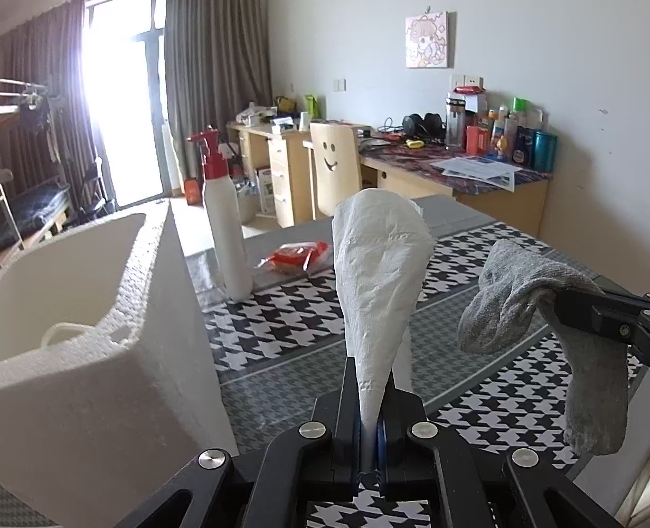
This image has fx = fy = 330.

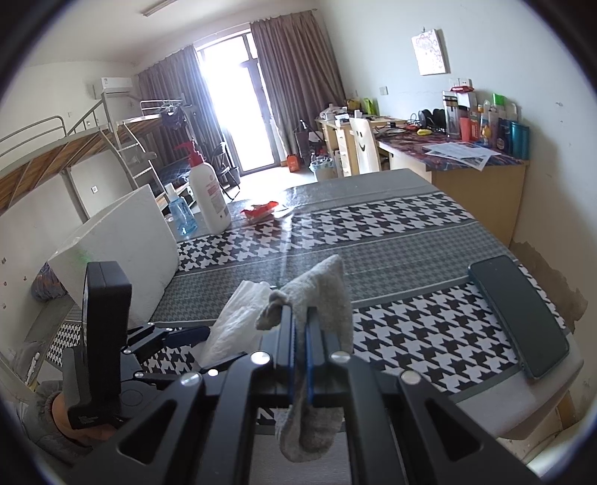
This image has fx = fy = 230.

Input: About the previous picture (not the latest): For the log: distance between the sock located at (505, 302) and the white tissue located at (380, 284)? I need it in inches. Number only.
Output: 3.0
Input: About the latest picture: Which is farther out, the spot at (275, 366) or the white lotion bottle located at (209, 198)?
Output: white lotion bottle located at (209, 198)
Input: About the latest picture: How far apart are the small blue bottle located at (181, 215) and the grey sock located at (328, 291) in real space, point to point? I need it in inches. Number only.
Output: 18.4
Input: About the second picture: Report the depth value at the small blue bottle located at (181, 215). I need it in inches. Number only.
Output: 18.8
